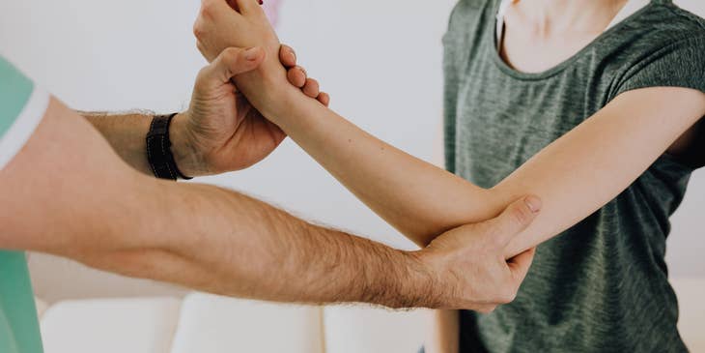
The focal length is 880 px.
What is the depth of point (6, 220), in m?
0.54
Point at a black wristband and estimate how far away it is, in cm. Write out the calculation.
Location: (161, 149)
Edge pixels: (156, 116), (166, 178)
Span in the image = sqrt((166 - 156)^2 + (178 - 116)^2) = 63 px
Real span ≈ 6.3 cm
Distance from the camera = focal length * real span / span in the image = 880 * 6.3 / 63 = 88.0 cm
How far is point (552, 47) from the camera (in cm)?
90.3
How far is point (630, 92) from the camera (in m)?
0.78
